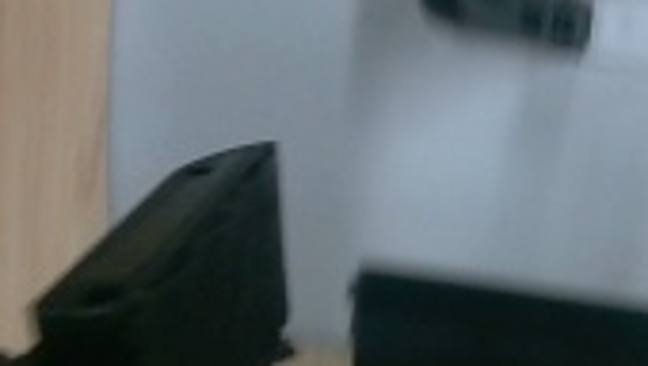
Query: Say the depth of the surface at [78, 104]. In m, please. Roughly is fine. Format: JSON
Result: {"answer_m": 0.34}
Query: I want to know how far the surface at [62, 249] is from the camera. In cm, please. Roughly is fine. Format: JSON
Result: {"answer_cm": 35}
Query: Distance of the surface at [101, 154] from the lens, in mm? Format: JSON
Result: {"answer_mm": 337}
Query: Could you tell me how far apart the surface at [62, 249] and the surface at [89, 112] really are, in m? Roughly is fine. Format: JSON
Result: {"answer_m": 0.06}
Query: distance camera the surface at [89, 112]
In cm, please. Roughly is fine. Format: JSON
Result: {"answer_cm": 33}
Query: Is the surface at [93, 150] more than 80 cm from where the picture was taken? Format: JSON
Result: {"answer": false}
